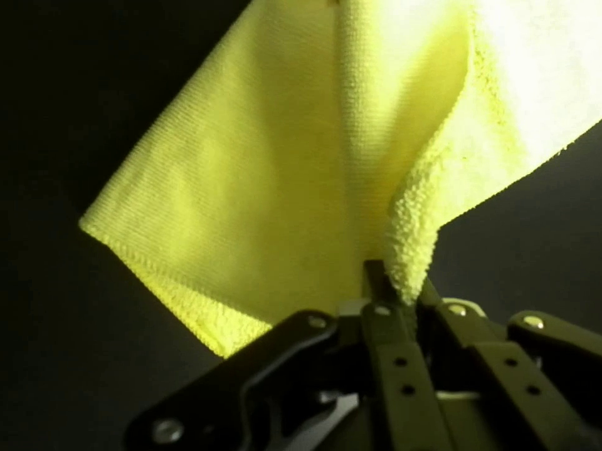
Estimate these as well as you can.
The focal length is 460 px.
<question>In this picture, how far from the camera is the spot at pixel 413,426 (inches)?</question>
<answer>Roughly 3.0 inches from the viewpoint.</answer>
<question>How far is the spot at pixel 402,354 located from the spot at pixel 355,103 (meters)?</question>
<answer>Around 0.090 meters.</answer>
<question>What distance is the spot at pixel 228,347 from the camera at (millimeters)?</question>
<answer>Its depth is about 243 millimeters.</answer>
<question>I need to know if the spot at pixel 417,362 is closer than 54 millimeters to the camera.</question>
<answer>no</answer>
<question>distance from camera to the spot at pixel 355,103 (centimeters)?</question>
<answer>It's 15.6 centimeters away.</answer>
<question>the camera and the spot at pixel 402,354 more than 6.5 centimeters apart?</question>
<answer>yes</answer>
